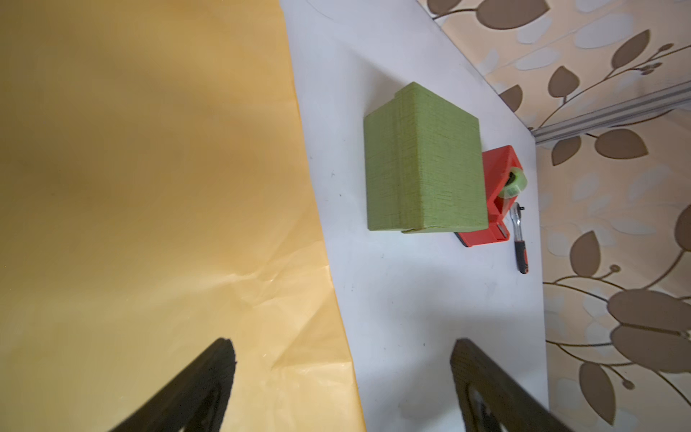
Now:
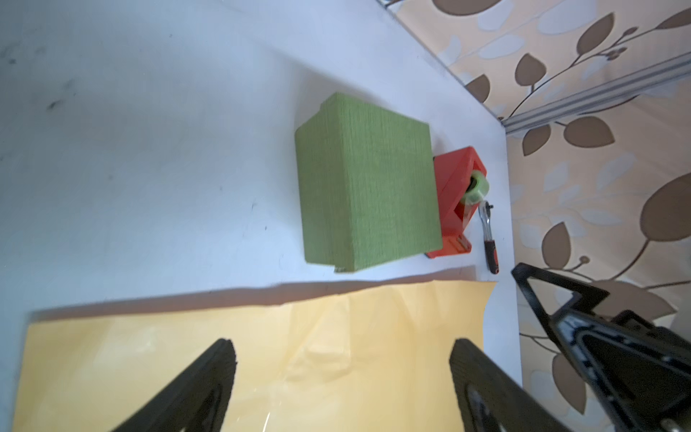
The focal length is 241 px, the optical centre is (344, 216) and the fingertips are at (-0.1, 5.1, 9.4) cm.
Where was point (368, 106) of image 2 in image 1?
[435, 96]
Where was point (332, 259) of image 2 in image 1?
[399, 222]
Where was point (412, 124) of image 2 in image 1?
[466, 116]
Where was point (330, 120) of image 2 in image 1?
[405, 104]
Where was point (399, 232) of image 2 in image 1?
[456, 204]
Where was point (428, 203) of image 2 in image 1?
[478, 186]
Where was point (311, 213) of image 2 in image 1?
[377, 186]
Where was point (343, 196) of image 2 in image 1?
[414, 167]
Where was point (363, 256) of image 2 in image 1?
[430, 217]
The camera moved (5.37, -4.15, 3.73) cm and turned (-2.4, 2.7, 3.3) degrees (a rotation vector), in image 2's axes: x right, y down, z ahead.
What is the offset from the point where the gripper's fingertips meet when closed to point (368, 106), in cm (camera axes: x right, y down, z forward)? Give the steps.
Match in image 1: (435, 96)
Lens distortion: small
With the camera's turn undone = (435, 96) rotated by (2.4, -2.7, -3.3) degrees = (417, 80)
Disparity in x = 417 − 368 = 49 px
Pixels from centre = 417 − 344 = 73 px
Depth = (focal length × move right − pixels from centre × move ahead) ÷ disparity = (241 × 5.37 − 73 × 3.73) ÷ 49 = (1294.17 − 272.29) ÷ 49 = 1021.88 ÷ 49 = 20.9 cm
Right of the camera ≈ 2.0 cm
Down from the camera ≈ -8.8 cm
Offset = (right, down, depth) − fingertips = (2.0, -8.8, 20.9) − (-0.1, 5.1, 9.4) = (2.1, -13.9, 11.5) cm
Between the fingers? no
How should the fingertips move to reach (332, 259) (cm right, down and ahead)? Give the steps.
Match in image 1: (399, 222)
Lens distortion: small
With the camera's turn undone = (399, 222) rotated by (2.4, -2.7, -3.3) degrees = (387, 209)
Disparity in x = 387 − 332 = 55 px
Pixels from centre = 387 − 344 = 43 px
Depth = (focal length × move right − pixels from centre × move ahead) ÷ disparity = (241 × 5.37 − 43 × 3.73) ÷ 55 = (1294.17 − 160.39) ÷ 55 = 1133.78 ÷ 55 = 20.6 cm
Right of the camera ≈ -1.1 cm
Down from the camera ≈ 3.4 cm
Offset = (right, down, depth) − fingertips = (-1.1, 3.4, 20.6) − (-0.1, 5.1, 9.4) = (-1.0, -1.7, 11.2) cm
Between the fingers? no
